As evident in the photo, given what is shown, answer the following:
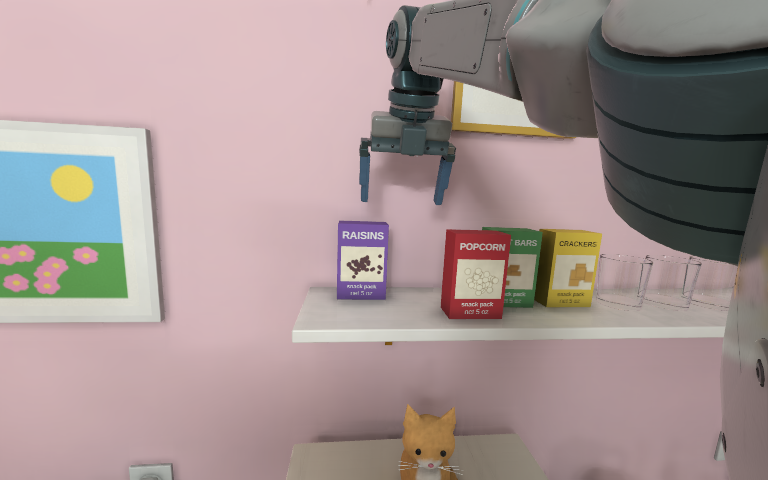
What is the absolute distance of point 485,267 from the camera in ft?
1.60

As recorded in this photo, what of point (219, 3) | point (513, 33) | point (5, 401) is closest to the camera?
point (513, 33)

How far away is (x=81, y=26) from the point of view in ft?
1.70

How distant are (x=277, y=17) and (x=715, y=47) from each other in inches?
25.37

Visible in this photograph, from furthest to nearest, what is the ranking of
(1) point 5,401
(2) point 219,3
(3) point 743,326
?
(1) point 5,401 > (2) point 219,3 > (3) point 743,326

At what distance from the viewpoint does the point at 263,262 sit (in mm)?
615

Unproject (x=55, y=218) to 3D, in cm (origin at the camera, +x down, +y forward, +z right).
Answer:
(-3.8, 54.7, -58.2)

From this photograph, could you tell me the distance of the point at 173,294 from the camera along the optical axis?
607mm

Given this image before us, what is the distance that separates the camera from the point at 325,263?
628 mm

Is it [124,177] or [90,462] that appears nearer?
[124,177]

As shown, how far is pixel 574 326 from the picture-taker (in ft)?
1.61

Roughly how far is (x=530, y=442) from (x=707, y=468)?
530 millimetres

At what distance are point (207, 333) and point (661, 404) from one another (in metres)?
1.09

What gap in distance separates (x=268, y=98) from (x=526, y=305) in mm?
604

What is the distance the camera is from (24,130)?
520 mm

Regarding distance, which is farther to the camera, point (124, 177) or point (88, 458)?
point (88, 458)

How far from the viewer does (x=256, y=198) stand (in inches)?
23.35

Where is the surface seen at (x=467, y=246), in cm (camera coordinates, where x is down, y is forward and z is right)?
(1.0, 48.0, 13.0)

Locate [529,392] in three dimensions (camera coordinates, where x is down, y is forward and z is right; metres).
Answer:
(0.361, 0.731, 0.344)

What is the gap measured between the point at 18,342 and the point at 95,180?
360 millimetres

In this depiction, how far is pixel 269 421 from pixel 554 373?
660 millimetres

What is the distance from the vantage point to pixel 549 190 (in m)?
0.65
